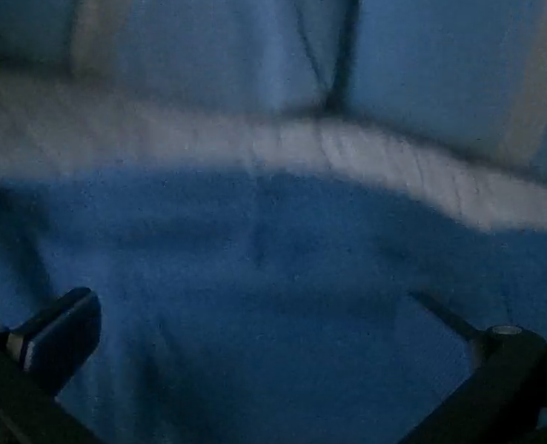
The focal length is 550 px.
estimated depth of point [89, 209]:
9 in
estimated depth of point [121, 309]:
9 in
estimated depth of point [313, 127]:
18 in
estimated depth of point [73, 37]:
15 in
